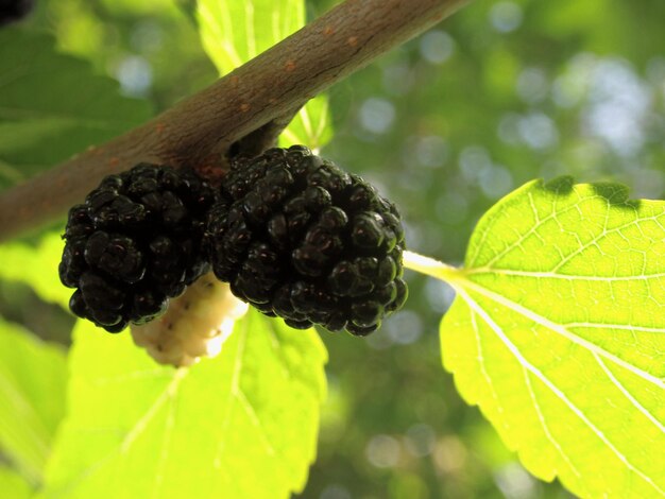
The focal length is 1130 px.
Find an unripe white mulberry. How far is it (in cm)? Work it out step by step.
Pixel: (191, 324)
Edges: (148, 353), (234, 296)
Size in pixels = √((234 - 148)² + (353 - 296)²) = 103 px
True size ≈ 1.1 cm
Depth = focal length × true size / size in pixels = 1130 × 1.1 / 103 = 12.1 cm
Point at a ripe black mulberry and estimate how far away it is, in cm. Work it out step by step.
Pixel: (308, 243)
Edges: (221, 186), (402, 303)
Size in pixels = √((402 - 221)² + (303 - 186)²) = 216 px
True size ≈ 2.0 cm
Depth = focal length × true size / size in pixels = 1130 × 2.0 / 216 = 10.5 cm
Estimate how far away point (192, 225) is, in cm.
11.1
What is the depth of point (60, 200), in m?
0.123
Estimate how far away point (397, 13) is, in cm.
10.2
